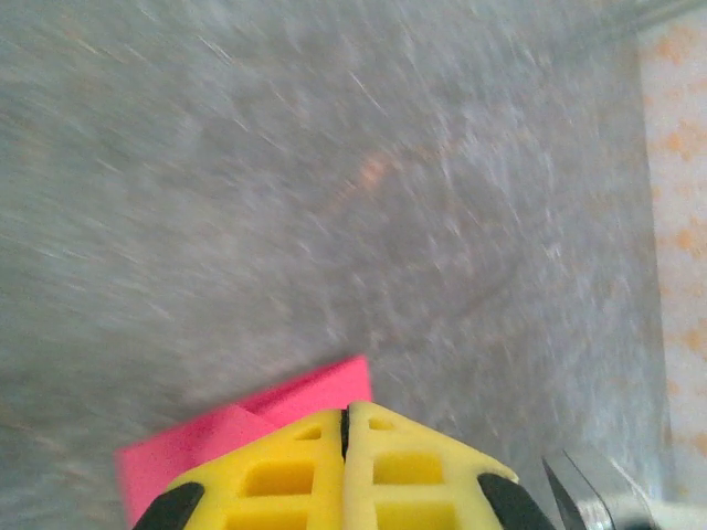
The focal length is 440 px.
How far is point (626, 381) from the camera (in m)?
0.442
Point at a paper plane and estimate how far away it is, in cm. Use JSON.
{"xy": [249, 431], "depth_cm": 14.2}
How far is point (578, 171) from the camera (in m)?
0.385
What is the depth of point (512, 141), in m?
0.296
